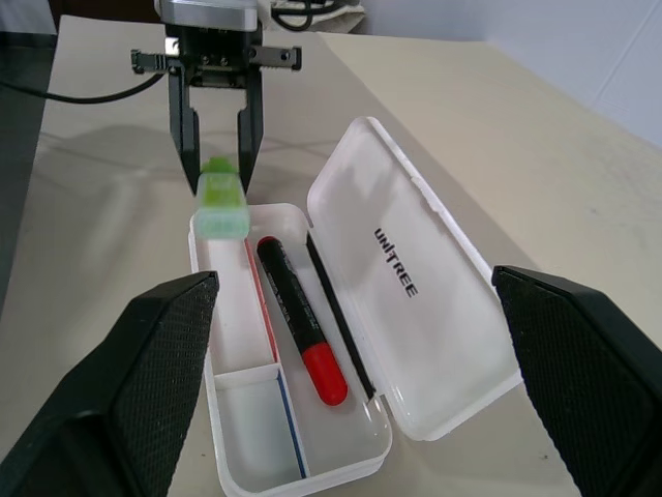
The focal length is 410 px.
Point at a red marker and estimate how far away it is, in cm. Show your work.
Pixel: (316, 352)
Opposite edges: (288, 326), (314, 315)
Apparent size = sqrt((314 - 288)**2 + (326 - 315)**2) = 28 px
Actual size ~ 1.7 cm
Depth = focal length * actual size / apparent size = 410 * 1.7 / 28 = 24.9 cm
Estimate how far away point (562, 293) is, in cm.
7.6
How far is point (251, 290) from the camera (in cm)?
28.0
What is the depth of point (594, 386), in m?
0.07
